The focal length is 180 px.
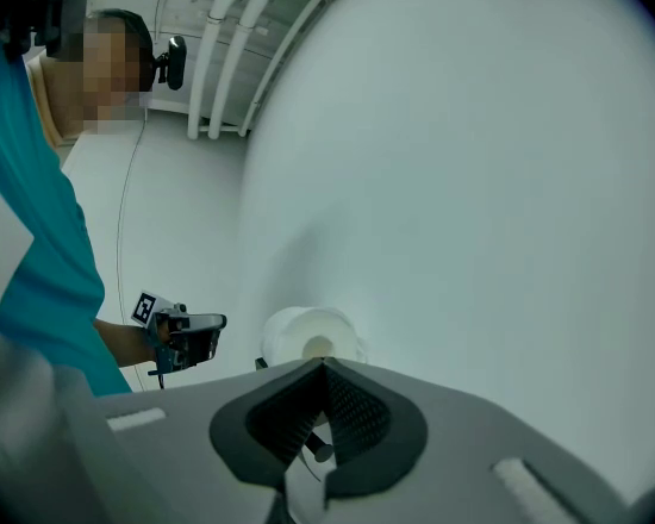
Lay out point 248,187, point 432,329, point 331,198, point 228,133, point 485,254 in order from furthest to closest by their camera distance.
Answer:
1. point 228,133
2. point 248,187
3. point 331,198
4. point 432,329
5. point 485,254

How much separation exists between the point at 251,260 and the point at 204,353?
475 millimetres

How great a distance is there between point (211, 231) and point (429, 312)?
1.360 meters

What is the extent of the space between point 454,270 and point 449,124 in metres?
0.146

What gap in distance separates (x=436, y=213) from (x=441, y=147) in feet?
0.230

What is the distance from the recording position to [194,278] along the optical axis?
100.5cm

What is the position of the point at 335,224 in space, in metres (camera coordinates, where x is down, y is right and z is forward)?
(-0.058, 0.012, 0.278)

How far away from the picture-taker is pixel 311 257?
12.95 inches

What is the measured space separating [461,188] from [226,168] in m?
1.649

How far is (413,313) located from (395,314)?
0.022m

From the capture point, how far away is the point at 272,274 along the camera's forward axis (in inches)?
19.65

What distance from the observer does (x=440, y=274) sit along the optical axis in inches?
5.70

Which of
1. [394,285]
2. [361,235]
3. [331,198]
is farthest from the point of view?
[331,198]

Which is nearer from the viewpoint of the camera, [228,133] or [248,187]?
[248,187]

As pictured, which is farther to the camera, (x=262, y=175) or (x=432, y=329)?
(x=262, y=175)

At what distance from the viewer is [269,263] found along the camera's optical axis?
0.525m

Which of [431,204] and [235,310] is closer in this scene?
[431,204]

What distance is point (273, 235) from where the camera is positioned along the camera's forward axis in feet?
1.680

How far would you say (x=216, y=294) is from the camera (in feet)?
3.460

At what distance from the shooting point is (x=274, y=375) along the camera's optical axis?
0.078 m

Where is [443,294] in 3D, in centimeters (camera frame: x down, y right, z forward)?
(2.8, 10.2, 14.0)

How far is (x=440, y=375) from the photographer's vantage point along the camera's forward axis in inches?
5.13

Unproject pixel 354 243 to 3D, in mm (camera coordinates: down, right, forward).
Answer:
(-25, 36, 239)
